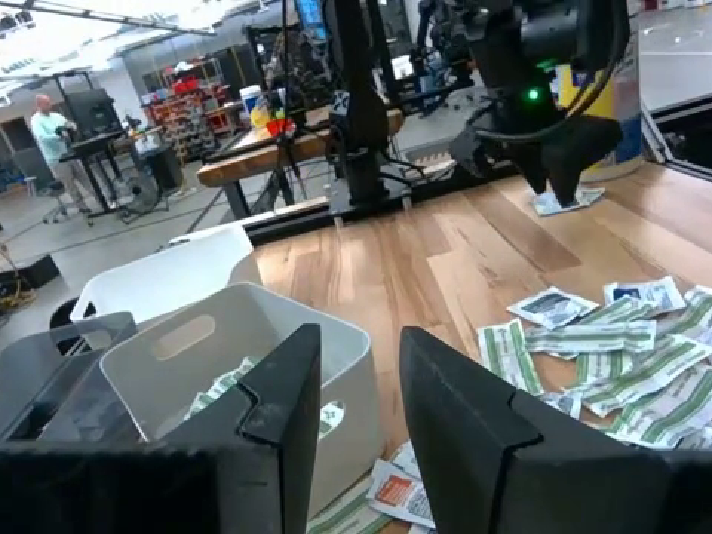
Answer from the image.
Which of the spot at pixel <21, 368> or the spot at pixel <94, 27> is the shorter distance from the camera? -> Should be the spot at pixel <21, 368>.
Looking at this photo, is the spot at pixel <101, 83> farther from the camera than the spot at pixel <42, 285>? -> Yep.
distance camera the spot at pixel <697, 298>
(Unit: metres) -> I'd say 0.35 meters.
